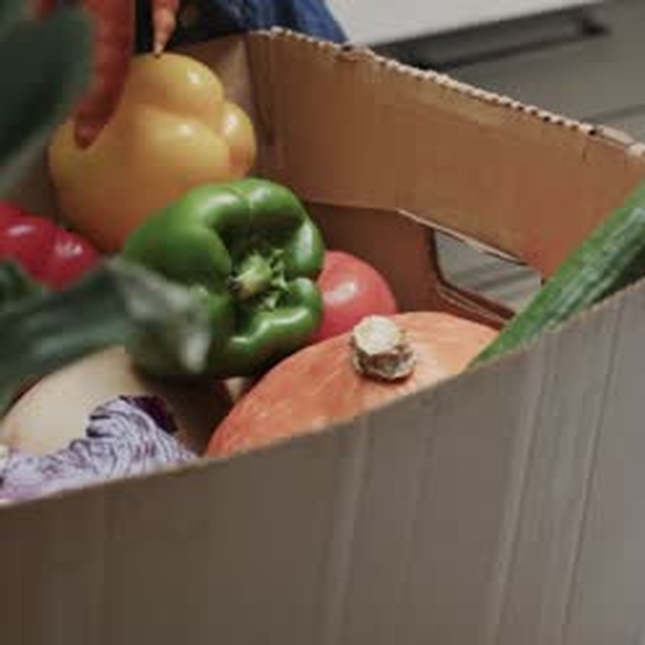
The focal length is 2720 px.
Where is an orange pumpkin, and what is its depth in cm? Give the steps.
Position in the image: (349, 378)
Endpoints: (209, 443), (485, 326)
Apparent size = √((485 - 209)² + (443 - 326)²) = 300 px
True size ≈ 12.7 cm
Distance from the camera = focal length · true size / apparent size = 2720 · 12.7 / 300 = 115.1 cm
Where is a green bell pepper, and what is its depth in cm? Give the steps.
Position in the image: (235, 274)
Endpoints: (230, 183), (243, 375)
Apparent size = √((243 - 230)² + (375 - 183)²) = 192 px
True size ≈ 9.0 cm
Distance from the camera = focal length · true size / apparent size = 2720 · 9.0 / 192 = 127.5 cm
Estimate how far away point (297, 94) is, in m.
1.342
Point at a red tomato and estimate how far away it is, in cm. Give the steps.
Position in the image: (349, 295)
Endpoints: (318, 342), (365, 263)
Apparent size = √((365 - 318)² + (342 - 263)²) = 92 px
True size ≈ 4.4 cm
Distance from the camera = focal length · true size / apparent size = 2720 · 4.4 / 92 = 130.1 cm
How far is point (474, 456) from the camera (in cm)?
95.9
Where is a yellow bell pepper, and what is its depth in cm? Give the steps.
Position in the image: (149, 149)
Endpoints: (63, 214), (224, 97)
Apparent size = √((224 - 63)² + (214 - 97)²) = 199 px
True size ≈ 9.7 cm
Distance from the camera = focal length · true size / apparent size = 2720 · 9.7 / 199 = 132.6 cm
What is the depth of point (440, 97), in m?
1.218
